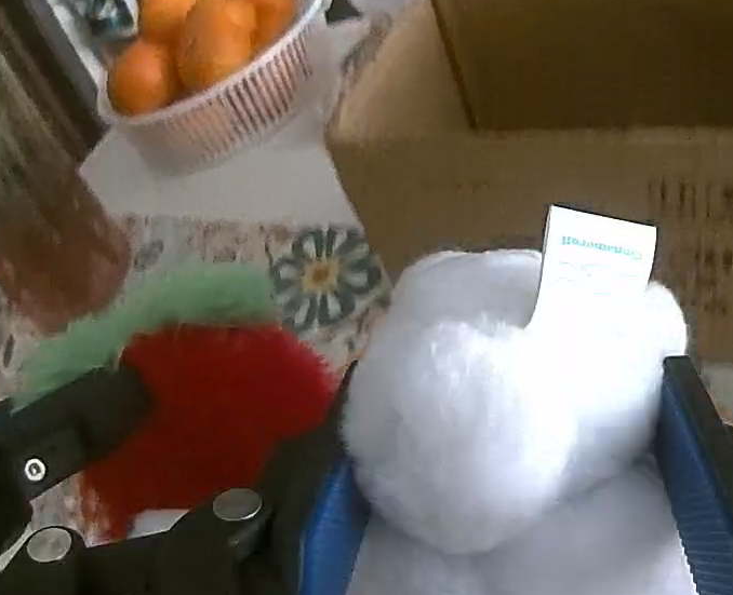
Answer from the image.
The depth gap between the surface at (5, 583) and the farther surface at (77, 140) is 201.2 cm.
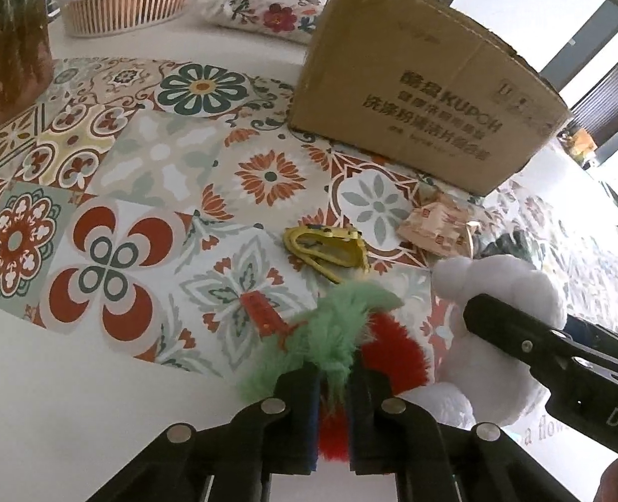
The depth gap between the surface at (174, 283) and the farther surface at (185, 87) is 8.2 cm.
